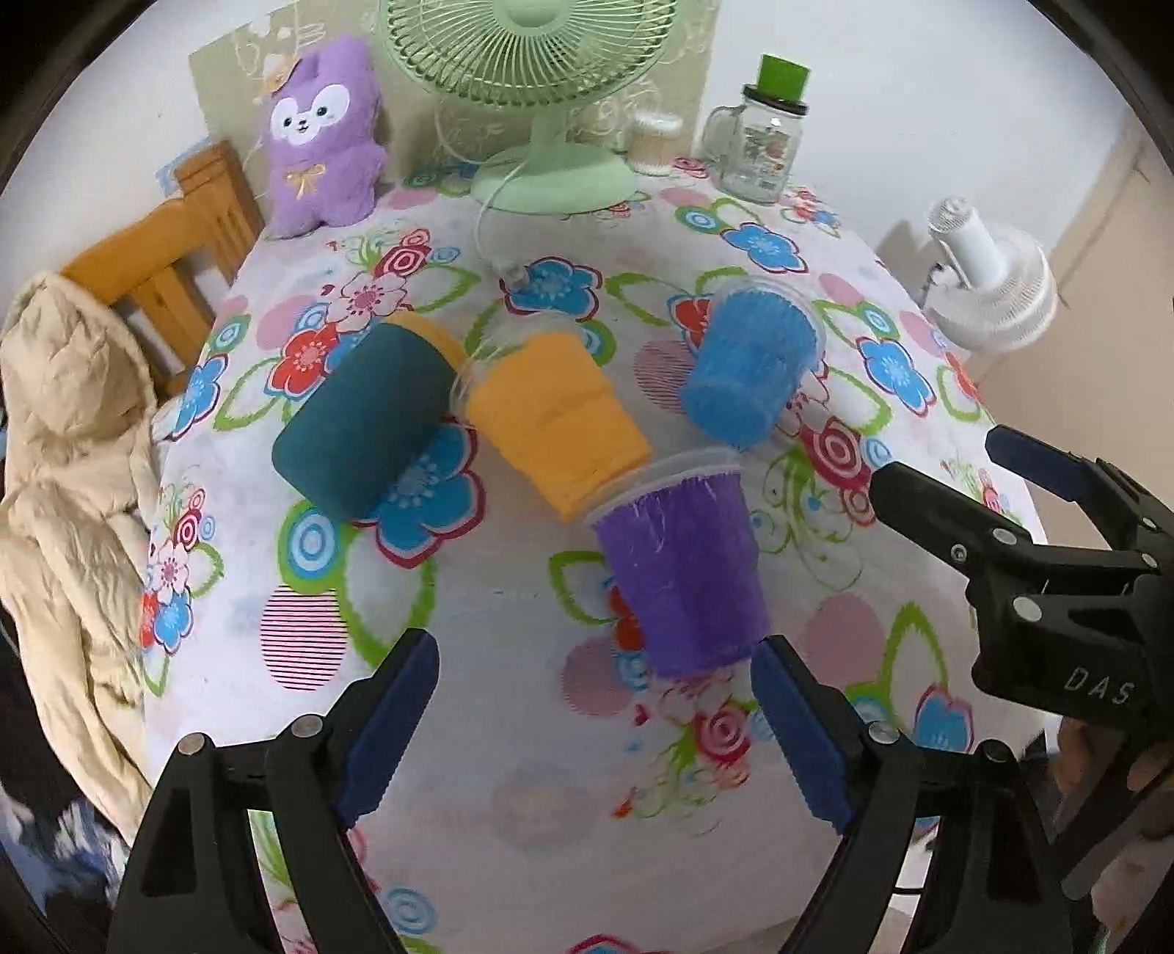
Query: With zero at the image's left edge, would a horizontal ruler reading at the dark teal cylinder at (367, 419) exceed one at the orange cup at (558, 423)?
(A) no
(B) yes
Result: (A)
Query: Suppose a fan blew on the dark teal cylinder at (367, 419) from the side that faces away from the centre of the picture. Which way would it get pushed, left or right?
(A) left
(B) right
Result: (B)
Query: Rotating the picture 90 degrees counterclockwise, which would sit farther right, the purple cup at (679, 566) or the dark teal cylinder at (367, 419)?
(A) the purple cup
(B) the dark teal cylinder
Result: (A)
